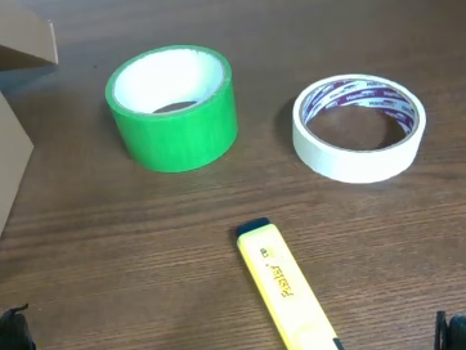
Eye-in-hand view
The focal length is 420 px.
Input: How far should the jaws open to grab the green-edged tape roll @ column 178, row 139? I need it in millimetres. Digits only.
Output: 81
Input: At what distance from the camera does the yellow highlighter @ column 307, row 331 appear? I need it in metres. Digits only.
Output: 0.204
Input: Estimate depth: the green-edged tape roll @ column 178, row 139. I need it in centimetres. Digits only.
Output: 28.1
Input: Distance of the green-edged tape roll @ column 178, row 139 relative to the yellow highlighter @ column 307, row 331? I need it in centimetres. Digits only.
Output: 14.7
